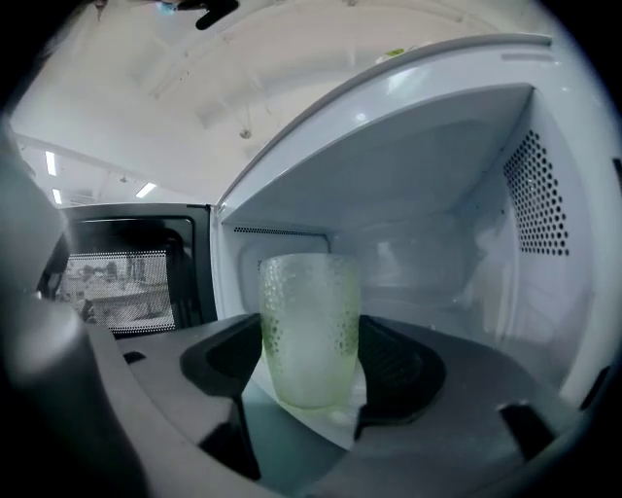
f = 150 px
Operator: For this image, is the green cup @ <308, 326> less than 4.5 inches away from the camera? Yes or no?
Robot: Yes
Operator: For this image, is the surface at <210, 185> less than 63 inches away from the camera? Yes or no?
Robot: No
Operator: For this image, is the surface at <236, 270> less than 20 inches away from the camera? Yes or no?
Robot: Yes
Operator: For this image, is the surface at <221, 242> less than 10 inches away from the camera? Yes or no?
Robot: Yes
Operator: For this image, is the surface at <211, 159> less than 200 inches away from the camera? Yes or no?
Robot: Yes
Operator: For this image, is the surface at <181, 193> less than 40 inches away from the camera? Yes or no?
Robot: No
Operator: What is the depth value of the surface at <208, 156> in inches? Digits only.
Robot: 96.2
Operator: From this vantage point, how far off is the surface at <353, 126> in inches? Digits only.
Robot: 2.2
